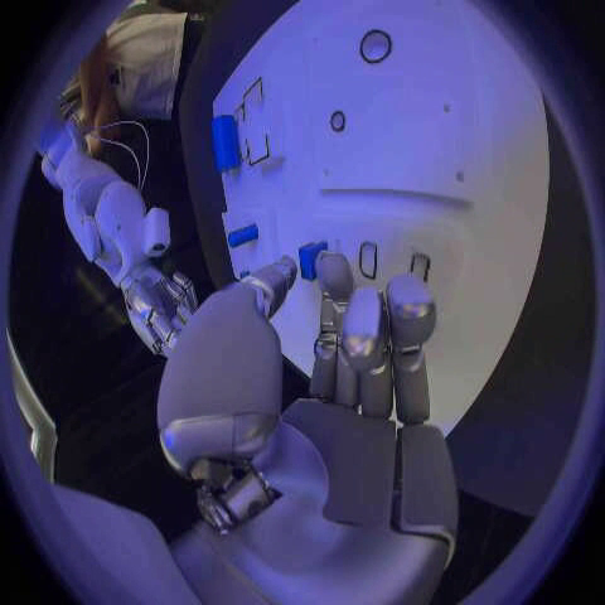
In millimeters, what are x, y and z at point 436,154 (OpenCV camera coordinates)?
(73, -66, 63)

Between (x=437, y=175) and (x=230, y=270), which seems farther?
(x=230, y=270)

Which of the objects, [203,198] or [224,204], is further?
[203,198]

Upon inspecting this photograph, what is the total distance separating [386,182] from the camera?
0.090 meters

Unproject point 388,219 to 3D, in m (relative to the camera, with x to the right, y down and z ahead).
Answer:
(0.056, -0.045, 0.102)

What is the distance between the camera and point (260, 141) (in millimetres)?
131

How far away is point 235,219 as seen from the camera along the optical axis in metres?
0.238

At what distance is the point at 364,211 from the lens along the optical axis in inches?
4.40

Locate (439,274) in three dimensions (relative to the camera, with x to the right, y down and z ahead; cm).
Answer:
(8.6, -1.5, 8.9)

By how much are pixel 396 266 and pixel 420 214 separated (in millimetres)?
33

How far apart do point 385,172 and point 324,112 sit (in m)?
0.060

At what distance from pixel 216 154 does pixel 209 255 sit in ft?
0.929

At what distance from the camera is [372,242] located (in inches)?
4.54

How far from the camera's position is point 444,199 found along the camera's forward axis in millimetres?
73

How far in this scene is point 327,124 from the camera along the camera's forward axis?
0.099 metres

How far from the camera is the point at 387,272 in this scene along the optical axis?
0.375 feet

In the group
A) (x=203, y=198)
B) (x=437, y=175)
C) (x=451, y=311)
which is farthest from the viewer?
(x=203, y=198)

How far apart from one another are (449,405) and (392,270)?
11.7 centimetres

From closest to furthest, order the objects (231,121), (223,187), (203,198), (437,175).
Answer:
(437,175), (231,121), (223,187), (203,198)

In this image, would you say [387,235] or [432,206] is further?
[387,235]

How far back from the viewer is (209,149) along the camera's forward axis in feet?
0.780

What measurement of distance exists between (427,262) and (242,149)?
0.211m

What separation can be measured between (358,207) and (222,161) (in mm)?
172
